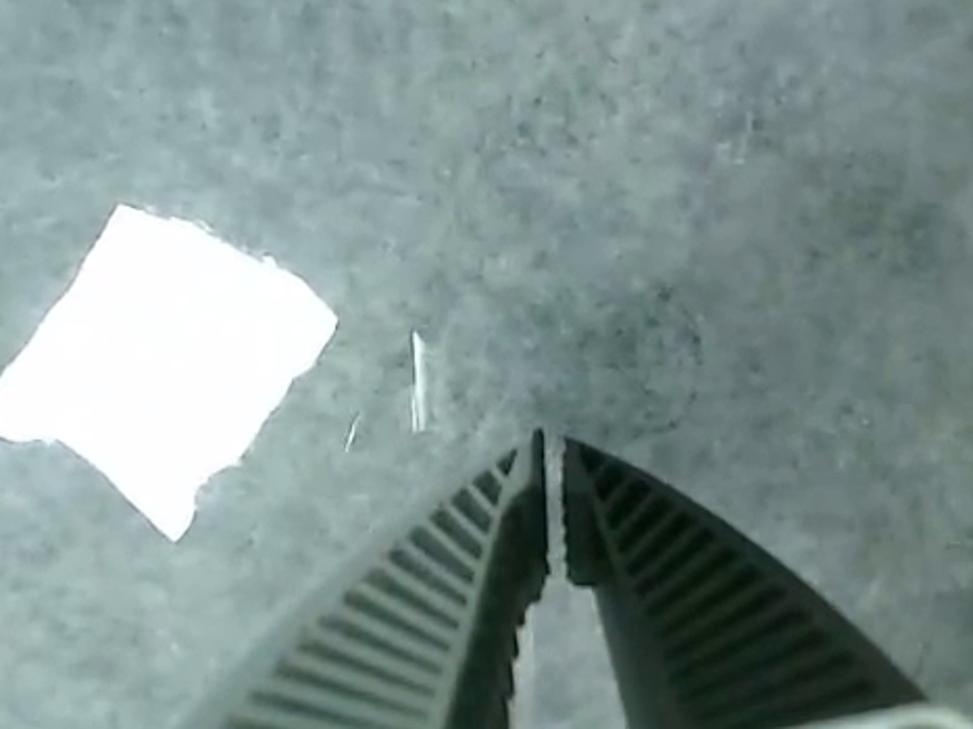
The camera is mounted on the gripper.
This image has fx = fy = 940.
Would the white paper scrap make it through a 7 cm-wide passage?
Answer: Yes.
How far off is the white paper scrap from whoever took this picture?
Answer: 13.5 cm.
